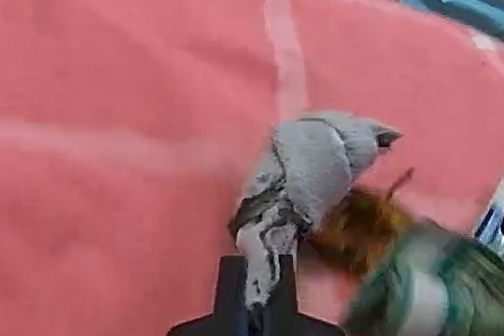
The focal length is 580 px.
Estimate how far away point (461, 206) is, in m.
0.165
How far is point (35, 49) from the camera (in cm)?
15.8
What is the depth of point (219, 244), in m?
0.132
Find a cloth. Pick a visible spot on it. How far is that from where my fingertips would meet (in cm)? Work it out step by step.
Where the fingertips would meet: pixel (251, 285), depth ≈ 13.1 cm
Cloth: pixel (312, 161), depth ≈ 13.2 cm
Forward = object depth - fingertip depth = 13.2 - 13.1 = 0.1 cm
Right of the fingertips ≈ 1.4 cm
Down from the fingertips ≈ -2.9 cm
Total distance = sqrt(forward^2 + right^2 + down^2) = sqrt(0.1^2 + 1.4^2 + (-2.9)^2) = 3.2 cm
